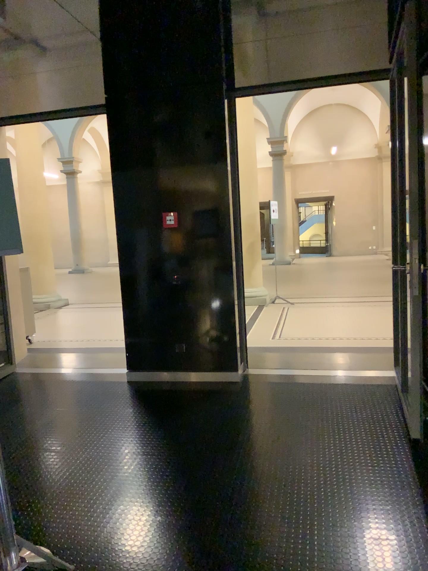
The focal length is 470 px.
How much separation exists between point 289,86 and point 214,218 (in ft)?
4.37

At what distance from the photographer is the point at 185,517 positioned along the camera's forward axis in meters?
2.40

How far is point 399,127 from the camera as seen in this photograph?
3.26m

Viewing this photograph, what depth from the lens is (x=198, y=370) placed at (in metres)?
4.55

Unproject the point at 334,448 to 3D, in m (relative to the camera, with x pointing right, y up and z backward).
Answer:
(0.75, -1.05, -2.94)

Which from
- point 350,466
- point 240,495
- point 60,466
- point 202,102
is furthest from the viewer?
point 202,102

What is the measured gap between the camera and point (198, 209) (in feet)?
13.6

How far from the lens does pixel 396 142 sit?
3.31m

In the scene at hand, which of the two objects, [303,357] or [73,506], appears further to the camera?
[303,357]

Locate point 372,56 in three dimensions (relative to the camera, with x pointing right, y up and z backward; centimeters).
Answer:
(138, 194, -411)

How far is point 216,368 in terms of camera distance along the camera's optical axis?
450 cm

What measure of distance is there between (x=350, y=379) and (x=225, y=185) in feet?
6.87

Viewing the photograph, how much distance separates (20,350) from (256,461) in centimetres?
280

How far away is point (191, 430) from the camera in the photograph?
331cm

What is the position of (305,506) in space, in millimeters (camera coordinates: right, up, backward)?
(470, -1155, -2408)

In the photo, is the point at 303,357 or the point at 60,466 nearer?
the point at 60,466

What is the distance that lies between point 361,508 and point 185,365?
2.45 metres

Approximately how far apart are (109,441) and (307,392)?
1622 mm

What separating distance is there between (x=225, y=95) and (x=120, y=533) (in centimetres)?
328

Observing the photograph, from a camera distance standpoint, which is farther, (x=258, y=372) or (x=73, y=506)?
(x=258, y=372)

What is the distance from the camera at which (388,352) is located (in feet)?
15.2

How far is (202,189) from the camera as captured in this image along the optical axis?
161 inches

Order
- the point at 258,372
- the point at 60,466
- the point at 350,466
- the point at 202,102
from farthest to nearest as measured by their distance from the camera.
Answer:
the point at 258,372, the point at 202,102, the point at 60,466, the point at 350,466
